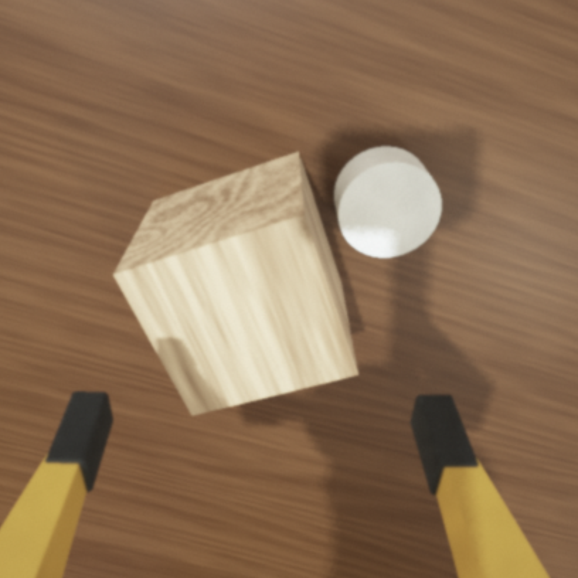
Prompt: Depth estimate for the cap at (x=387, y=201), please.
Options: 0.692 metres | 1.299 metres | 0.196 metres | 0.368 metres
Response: 0.196 metres

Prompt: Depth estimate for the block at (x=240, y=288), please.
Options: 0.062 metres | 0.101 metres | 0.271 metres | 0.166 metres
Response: 0.166 metres

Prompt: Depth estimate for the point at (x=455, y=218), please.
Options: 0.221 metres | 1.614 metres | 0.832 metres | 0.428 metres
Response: 0.221 metres

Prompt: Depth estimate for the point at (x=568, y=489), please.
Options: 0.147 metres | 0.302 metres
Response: 0.302 metres

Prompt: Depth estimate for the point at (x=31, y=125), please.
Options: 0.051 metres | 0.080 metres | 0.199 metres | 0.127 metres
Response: 0.199 metres

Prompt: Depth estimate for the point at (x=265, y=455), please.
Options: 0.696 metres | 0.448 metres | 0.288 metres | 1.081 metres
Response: 0.288 metres

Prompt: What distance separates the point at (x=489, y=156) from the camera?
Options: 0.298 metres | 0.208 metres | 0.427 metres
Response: 0.208 metres

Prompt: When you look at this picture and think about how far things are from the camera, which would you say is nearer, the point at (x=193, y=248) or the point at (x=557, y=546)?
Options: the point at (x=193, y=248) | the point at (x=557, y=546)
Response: the point at (x=193, y=248)

